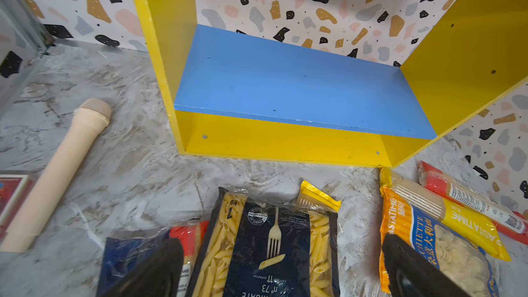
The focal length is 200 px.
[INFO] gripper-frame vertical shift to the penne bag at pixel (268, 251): Down 174 mm.
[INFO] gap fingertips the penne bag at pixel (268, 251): 213 mm.
